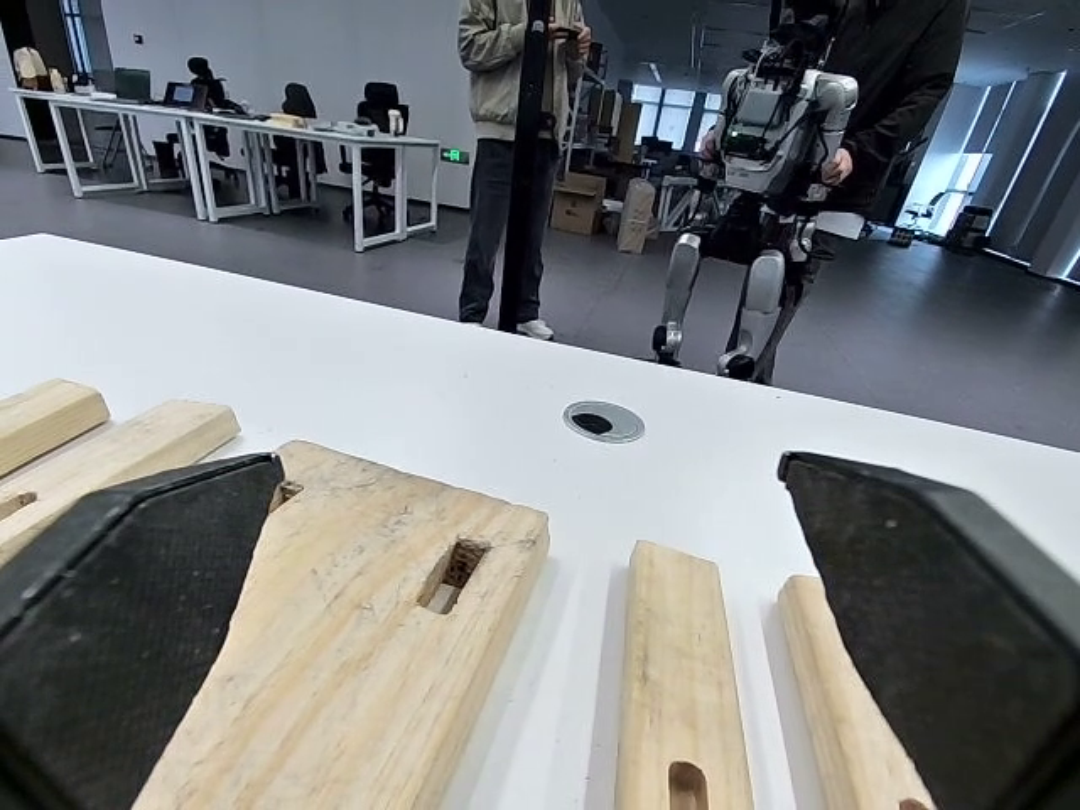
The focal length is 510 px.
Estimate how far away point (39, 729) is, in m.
0.047
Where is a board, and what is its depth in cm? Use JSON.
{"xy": [680, 738], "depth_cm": 15.6}
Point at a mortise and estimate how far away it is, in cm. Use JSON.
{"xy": [456, 569], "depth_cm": 21.3}
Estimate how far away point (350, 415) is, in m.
0.336
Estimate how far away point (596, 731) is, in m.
0.177
